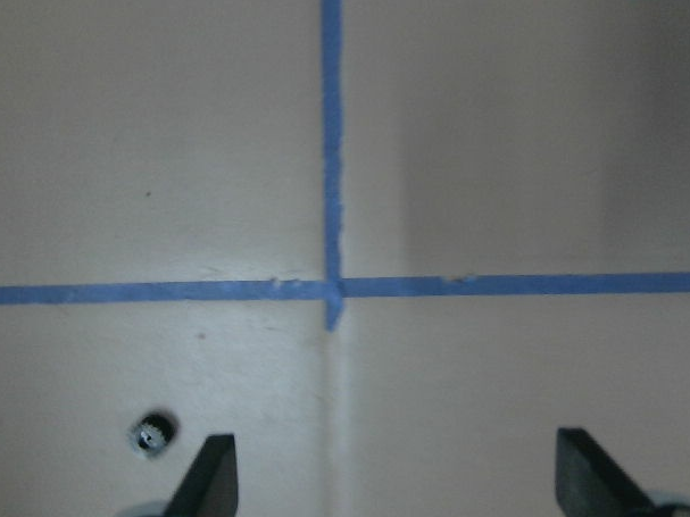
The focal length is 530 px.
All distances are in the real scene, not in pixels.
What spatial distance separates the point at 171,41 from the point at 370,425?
217 millimetres

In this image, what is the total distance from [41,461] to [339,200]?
0.739ft

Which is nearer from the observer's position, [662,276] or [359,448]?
[662,276]

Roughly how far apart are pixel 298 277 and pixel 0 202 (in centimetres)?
16.1

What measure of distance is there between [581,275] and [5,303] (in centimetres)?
30.0

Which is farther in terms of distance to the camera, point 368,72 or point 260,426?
point 260,426

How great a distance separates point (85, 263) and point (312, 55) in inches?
6.22

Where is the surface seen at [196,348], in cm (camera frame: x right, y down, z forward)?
(-7.8, 4.7, 28.1)

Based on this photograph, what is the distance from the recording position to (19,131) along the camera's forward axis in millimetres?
270

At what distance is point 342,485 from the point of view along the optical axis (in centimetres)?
28.7

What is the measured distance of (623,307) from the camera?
0.843ft

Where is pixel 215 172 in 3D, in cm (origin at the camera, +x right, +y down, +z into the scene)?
(-6.4, -4.3, 26.4)

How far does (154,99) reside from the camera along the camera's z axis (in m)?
0.261

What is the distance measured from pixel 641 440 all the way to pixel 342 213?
19.2 cm

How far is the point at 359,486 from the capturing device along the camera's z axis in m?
0.286

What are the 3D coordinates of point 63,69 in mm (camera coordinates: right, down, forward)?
(-140, -94, 262)

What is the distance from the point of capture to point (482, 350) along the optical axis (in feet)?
0.876

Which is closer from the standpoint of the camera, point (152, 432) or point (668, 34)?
point (668, 34)

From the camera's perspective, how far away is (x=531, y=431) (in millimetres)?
272

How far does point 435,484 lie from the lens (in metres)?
0.282

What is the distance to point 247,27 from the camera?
9.85 inches
